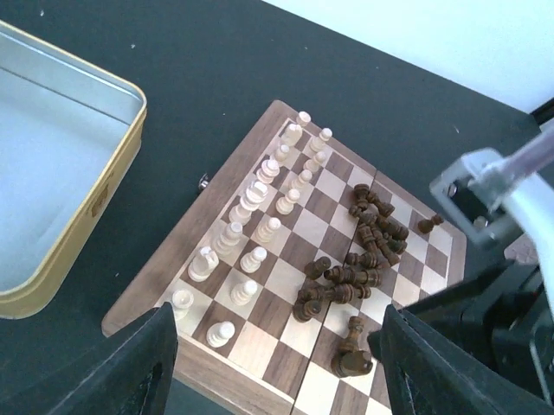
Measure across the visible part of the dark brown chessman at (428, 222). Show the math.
True size ≈ 2.7 cm
Opposite edges: (419, 230), (439, 215)
Apparent size = √((439 - 419)² + (230 - 215)²) = 25 px
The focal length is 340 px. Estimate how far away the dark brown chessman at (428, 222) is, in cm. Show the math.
Depth = focal length × true size / apparent size = 340 × 2.7 / 25 = 36.7 cm
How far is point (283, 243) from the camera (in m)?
0.301
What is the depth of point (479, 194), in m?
0.143
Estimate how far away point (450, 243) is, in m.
0.397
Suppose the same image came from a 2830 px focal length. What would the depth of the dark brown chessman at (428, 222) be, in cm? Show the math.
Depth = focal length × true size / apparent size = 2830 × 2.7 / 25 = 305.6 cm
